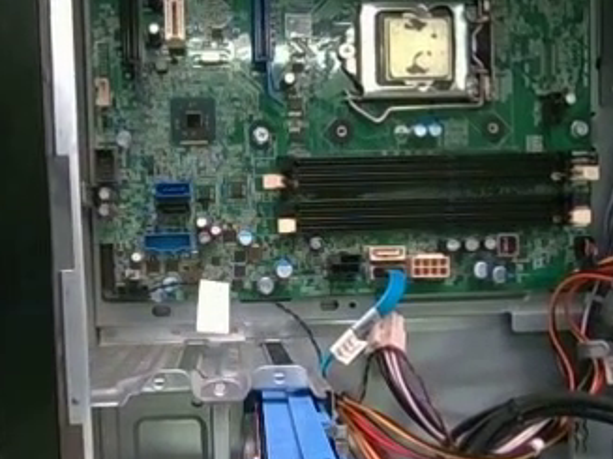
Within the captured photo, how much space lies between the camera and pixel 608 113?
0.390m

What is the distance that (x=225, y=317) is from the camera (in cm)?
30.3

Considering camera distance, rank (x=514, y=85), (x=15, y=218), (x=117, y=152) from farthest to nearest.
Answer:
1. (x=514, y=85)
2. (x=117, y=152)
3. (x=15, y=218)

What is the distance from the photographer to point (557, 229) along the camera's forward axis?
1.232ft

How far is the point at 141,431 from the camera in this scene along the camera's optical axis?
1.198ft

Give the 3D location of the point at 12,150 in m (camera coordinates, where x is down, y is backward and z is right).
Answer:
(-0.021, -0.198, -0.080)

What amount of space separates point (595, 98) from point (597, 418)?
0.167 metres

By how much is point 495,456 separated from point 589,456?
0.155 feet

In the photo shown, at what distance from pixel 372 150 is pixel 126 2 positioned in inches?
5.33

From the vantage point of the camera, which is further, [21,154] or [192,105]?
[192,105]

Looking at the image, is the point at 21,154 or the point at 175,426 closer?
the point at 21,154

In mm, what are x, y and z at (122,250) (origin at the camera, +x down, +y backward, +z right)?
(10, -351, -88)

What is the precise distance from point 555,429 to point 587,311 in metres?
0.062

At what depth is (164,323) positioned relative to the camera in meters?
0.356

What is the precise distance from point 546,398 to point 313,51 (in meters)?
0.192

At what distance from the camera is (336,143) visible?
36.4 centimetres

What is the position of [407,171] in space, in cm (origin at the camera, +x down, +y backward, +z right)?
(-2.7, -36.3, 4.8)

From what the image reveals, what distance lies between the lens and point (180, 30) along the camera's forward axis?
0.347 m

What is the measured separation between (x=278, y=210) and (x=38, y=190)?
16.9 centimetres

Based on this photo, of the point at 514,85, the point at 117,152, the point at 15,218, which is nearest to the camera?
the point at 15,218

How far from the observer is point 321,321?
37.1cm

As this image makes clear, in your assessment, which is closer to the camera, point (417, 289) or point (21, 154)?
point (21, 154)

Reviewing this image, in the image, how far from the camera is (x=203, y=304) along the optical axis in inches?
11.97
